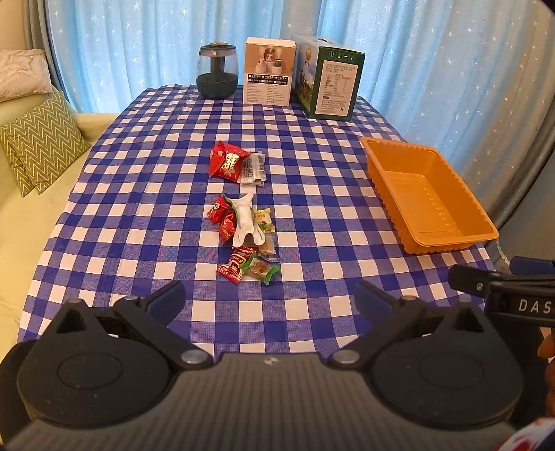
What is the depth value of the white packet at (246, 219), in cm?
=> 36.4cm.
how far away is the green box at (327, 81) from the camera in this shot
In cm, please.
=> 57.4cm.
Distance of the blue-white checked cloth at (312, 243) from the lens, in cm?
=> 37.5cm.
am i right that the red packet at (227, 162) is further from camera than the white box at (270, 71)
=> No.
